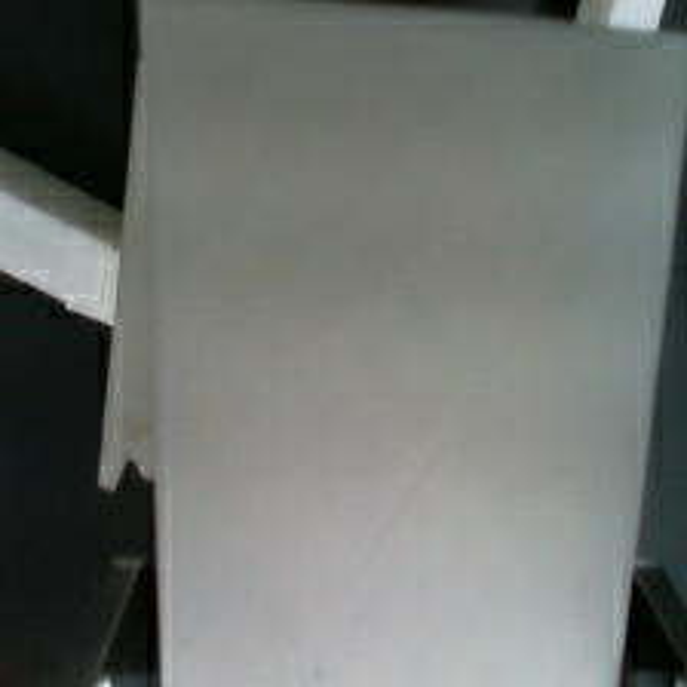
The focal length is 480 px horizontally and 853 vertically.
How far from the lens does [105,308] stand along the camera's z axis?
0.215 meters

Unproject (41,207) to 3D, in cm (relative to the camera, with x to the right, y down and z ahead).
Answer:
(-13.2, -3.2, 20.9)

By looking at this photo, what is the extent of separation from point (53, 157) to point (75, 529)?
0.373ft

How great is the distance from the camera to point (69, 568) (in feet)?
0.891

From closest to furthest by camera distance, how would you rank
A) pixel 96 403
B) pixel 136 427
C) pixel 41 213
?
pixel 136 427, pixel 41 213, pixel 96 403

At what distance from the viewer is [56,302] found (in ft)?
0.787

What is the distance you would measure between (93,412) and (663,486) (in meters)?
0.318

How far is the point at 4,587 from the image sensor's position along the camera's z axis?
0.272 metres

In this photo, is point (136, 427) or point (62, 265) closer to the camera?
point (136, 427)

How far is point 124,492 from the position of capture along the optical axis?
0.263m

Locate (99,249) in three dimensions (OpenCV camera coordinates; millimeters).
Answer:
(-107, -21, 209)

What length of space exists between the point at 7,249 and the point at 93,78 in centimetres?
5.6

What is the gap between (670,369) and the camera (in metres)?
0.266

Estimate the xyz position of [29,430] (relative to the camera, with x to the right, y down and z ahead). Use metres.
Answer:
(-0.167, 0.027, 0.253)

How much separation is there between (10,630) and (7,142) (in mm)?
159

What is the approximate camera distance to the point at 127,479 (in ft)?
0.860

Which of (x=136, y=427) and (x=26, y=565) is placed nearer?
(x=136, y=427)

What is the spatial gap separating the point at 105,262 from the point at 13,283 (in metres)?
0.064

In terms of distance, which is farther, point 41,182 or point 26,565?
point 26,565

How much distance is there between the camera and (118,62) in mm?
223

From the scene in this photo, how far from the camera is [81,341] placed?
24.5cm

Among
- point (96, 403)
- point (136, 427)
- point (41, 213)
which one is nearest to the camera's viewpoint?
point (136, 427)

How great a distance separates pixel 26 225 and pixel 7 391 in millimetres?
70
